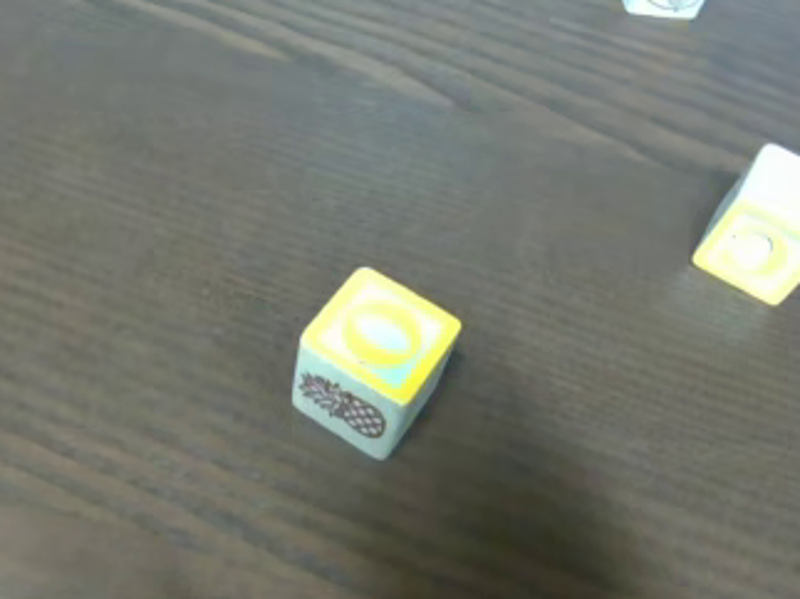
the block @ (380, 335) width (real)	3 centimeters
